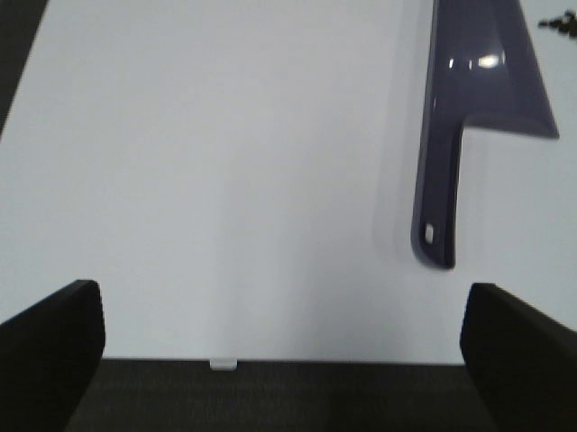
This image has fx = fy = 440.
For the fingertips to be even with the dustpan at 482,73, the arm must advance 0.32 m.
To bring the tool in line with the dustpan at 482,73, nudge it right.
